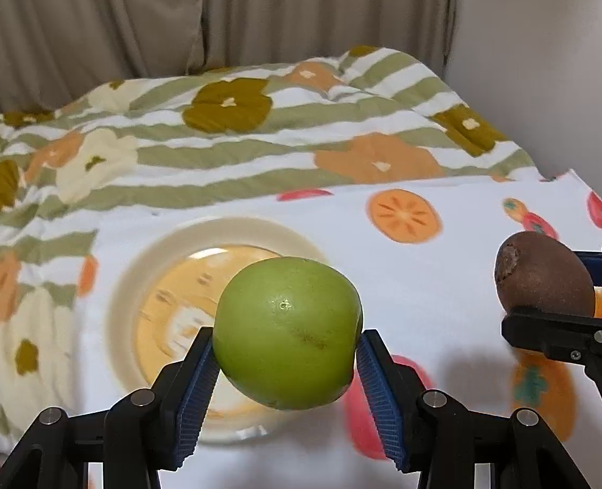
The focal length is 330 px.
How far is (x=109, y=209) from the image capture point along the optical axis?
24.12 inches

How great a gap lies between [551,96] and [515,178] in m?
0.43

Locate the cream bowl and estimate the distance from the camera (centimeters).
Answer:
[122, 294], 24.2 centimeters

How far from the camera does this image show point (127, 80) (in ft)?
3.08

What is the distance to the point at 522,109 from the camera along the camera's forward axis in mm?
861

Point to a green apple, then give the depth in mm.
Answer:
(287, 334), 90 mm

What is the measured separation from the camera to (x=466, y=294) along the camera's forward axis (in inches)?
10.88

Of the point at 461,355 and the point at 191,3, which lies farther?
the point at 191,3

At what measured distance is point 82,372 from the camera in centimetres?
21.3

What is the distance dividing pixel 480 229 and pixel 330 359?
311 millimetres

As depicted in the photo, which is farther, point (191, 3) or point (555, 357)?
point (191, 3)

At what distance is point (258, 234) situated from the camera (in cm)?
29.3

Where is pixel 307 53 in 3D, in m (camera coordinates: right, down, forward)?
(0.029, -0.761, 1.151)

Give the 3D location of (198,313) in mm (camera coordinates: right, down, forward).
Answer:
(-83, 56, 256)

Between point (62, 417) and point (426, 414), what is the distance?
0.09m

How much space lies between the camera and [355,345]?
4.11 inches

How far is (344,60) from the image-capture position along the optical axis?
3.469 ft

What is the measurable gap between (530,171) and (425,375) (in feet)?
2.15

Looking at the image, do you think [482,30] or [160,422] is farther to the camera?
[482,30]
